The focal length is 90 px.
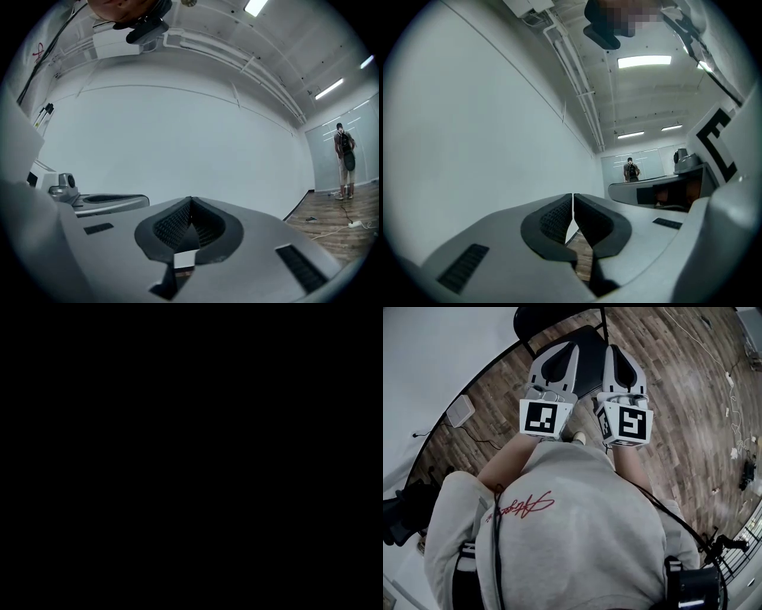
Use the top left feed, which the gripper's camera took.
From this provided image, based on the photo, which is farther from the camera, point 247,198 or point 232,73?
point 232,73

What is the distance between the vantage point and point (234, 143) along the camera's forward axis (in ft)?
3.22

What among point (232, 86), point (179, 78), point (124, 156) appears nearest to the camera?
point (124, 156)

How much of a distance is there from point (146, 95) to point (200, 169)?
0.98 meters

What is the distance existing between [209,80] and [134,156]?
1.50 metres

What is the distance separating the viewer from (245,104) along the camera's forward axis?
1.27 m

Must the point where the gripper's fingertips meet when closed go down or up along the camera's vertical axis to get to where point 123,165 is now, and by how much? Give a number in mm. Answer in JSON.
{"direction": "down", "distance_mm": 58}

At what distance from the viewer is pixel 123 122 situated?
711 millimetres

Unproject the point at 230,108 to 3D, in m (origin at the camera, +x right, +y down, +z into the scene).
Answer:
(0.567, -0.612, 1.128)

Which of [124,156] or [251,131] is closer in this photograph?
[124,156]

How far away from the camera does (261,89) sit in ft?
5.73

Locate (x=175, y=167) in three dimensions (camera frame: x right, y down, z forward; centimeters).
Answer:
(-12.6, 13.5, 74.0)

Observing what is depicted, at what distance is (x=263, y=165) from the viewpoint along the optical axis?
1031 mm

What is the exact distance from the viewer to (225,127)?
1.00m

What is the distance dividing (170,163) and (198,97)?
2.860 feet

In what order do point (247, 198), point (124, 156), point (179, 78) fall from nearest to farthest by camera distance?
point (124, 156), point (247, 198), point (179, 78)

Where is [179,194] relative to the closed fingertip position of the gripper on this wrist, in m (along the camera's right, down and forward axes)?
(-0.086, 0.297, 0.583)

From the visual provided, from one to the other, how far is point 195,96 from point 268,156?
4.433ft

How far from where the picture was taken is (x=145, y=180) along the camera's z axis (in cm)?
64.9

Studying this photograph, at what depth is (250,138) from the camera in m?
1.08

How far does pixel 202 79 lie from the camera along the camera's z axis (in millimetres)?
1163

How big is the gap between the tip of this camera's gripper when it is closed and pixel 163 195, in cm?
65.8

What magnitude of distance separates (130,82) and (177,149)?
3.517ft

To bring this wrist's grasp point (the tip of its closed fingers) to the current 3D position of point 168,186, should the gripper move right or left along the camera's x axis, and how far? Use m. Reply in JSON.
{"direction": "left", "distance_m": 0.166}

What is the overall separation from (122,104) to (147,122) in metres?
0.39

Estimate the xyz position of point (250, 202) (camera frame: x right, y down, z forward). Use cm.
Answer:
(68.5, 58.5, 83.2)

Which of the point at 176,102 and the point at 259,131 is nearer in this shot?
the point at 176,102
